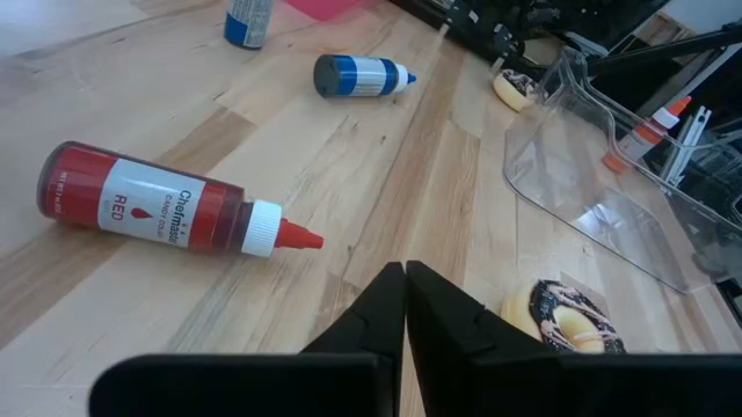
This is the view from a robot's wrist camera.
[request] Does the red-capped bottle at <109, 191> fail to be farther from the camera than the blue-capped bottle at <349, 75>?
A: no
B: yes
[reply] B: yes
[request] To centre the red-capped bottle at <109, 191> by extending the frame, which side should I extend, right or left?
A: right
B: left
[reply] B: left
[request] Would pushing the blue-capped bottle at <349, 75> to the left, as seen from the camera, move it toward the red-capped bottle at <109, 191>?
A: yes
B: no
[reply] A: yes
[request] Suppose a laser rangefinder on the camera measures both. Which reflection returns later, the red-capped bottle at <109, 191> or the blue-capped bottle at <349, 75>?
A: the blue-capped bottle
B: the red-capped bottle
[reply] A: the blue-capped bottle
